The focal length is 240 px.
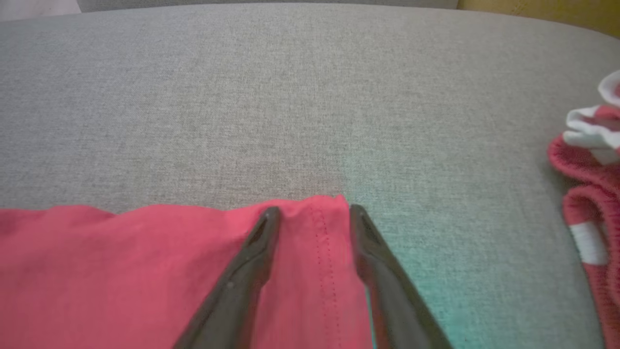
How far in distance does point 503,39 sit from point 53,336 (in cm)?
31.5

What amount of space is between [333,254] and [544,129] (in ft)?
0.482

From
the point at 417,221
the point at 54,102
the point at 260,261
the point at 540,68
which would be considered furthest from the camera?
the point at 540,68

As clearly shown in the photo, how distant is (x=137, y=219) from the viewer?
3.97 inches

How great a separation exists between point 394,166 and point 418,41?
0.108m

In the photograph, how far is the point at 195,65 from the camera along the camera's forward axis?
0.482ft

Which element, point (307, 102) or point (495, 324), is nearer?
point (495, 324)

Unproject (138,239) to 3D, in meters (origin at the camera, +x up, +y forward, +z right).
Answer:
(-0.019, 0.097, -0.071)

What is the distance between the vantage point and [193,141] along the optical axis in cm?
12.3

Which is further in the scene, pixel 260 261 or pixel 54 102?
pixel 54 102

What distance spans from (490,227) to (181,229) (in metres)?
0.142

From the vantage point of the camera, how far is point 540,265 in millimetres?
107

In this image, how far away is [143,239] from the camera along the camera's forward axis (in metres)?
0.097

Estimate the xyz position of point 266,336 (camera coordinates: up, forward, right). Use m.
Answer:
(-0.055, 0.090, -0.017)

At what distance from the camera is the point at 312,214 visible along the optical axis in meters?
0.110

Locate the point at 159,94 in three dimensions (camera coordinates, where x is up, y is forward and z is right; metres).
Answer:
(0.057, 0.136, -0.087)

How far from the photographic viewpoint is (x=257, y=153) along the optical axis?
0.398ft

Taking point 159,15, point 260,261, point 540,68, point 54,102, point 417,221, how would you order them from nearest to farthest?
point 260,261
point 417,221
point 54,102
point 540,68
point 159,15

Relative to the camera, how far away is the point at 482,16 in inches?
7.47

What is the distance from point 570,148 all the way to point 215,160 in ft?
0.577

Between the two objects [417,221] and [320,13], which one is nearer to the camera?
[417,221]

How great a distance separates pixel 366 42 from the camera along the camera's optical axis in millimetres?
162

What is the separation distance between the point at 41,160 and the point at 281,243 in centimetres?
13.5
